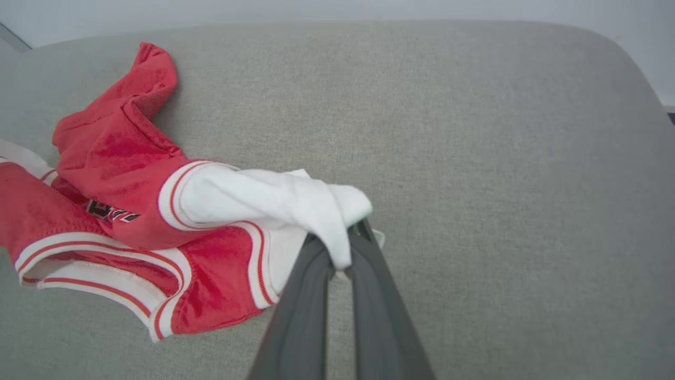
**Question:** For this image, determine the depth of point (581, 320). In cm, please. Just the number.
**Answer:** 17.1

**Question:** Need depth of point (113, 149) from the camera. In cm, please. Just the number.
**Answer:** 23.8

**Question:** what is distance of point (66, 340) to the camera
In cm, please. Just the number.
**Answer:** 21.1

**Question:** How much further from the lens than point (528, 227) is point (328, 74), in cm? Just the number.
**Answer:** 9.9

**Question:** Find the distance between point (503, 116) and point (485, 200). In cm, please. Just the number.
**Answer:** 9.7

